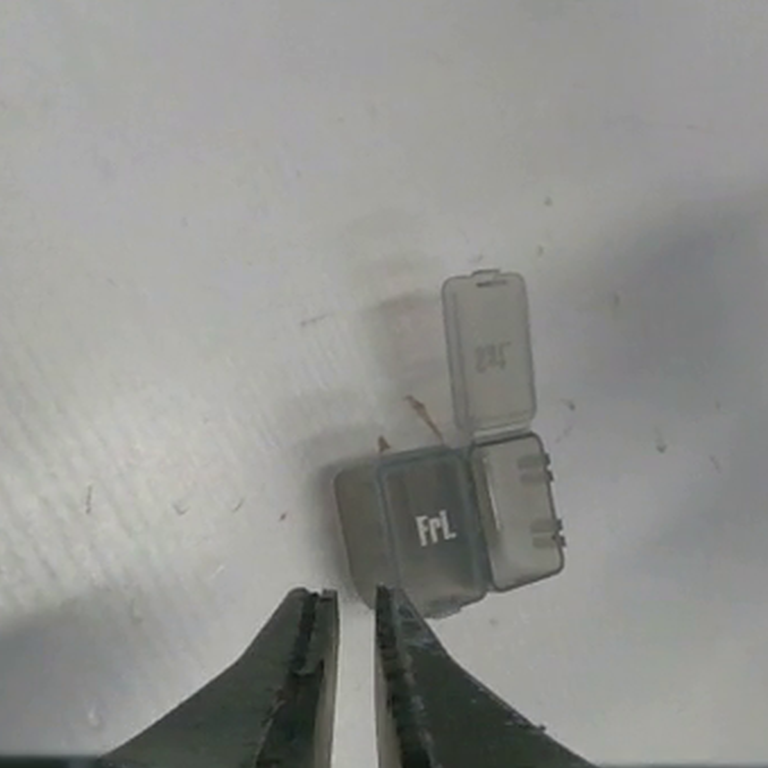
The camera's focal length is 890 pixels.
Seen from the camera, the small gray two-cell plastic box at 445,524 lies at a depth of 8.4 inches.
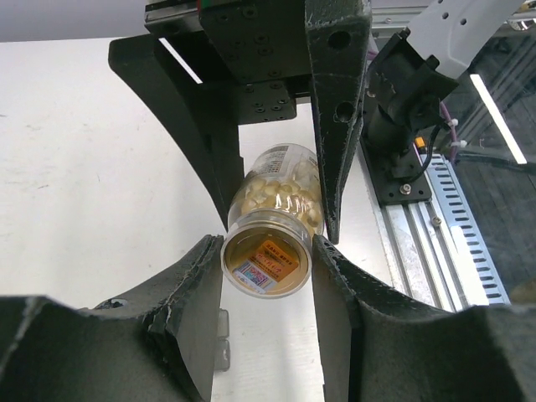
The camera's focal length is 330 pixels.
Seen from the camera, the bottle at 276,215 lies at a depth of 5.6 inches.
